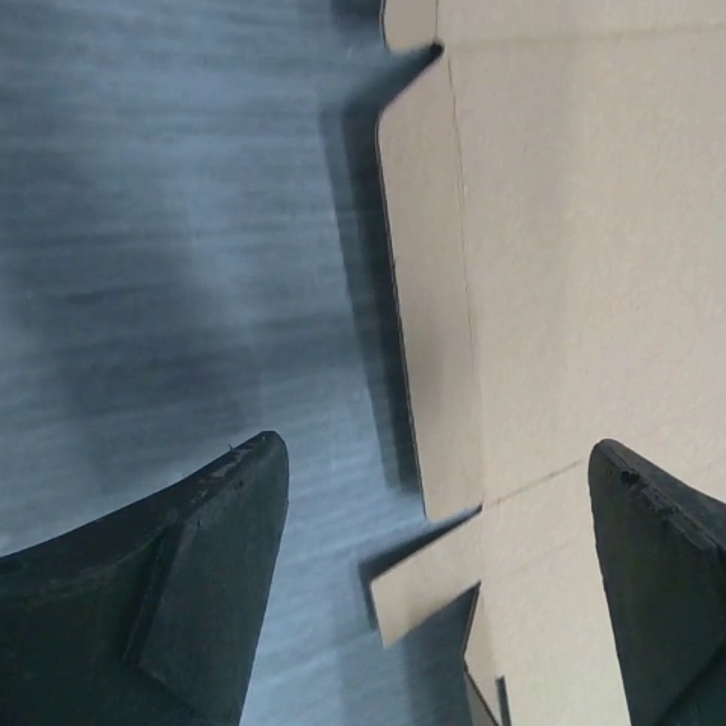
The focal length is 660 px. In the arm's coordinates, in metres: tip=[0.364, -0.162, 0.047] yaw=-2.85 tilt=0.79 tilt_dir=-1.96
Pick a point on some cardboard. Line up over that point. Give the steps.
Cardboard: at (652, 152)
Going straight down, the gripper lands at: (372, 406)
Gap right in the picture ≈ 0.096 m
Gap up in the picture ≈ 0.067 m
Picture right, in the arm's axes = (cos(yaw), sin(yaw)) = (cos(-2.85), sin(-2.85)) = (-0.958, -0.287)
Picture up, in the arm's axes = (-sin(yaw), cos(yaw)) = (0.287, -0.958)
Move = gap right * picture right + gap up * picture up = 0.096 * (-0.958, -0.287) + 0.067 * (0.287, -0.958) = (-0.073, -0.092) m
Goal = tip + move = (0.364, -0.162) + (-0.073, -0.092) = (0.291, -0.254) m
Length of the move = sqrt((-0.073)^2 + (-0.092)^2) = 0.117 m
Lined up to begin with (within 0.02 m)? 0.117 >= 0.02, so no
